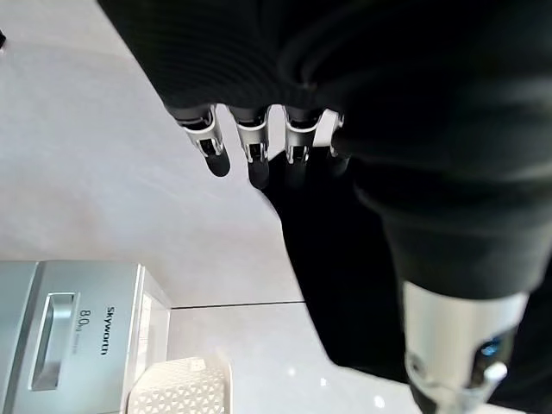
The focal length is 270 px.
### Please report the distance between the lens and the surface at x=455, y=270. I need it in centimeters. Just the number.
7.0

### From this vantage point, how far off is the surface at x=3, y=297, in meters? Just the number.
0.343

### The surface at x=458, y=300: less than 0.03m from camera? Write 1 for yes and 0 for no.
0

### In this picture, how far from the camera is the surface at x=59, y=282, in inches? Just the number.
14.5

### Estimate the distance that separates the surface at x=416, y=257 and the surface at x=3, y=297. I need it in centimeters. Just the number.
48.6

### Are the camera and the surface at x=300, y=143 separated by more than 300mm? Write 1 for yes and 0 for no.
0

